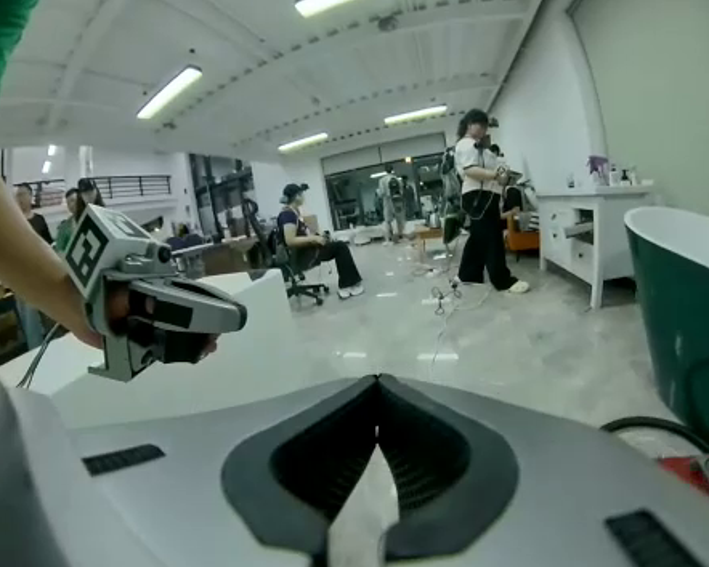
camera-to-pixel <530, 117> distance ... 2.19 meters.
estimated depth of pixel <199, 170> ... 4.51 meters.
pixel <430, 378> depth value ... 1.07 meters.
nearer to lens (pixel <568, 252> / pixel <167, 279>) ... Pixel <167, 279>.
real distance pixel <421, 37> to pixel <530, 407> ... 3.55 meters.
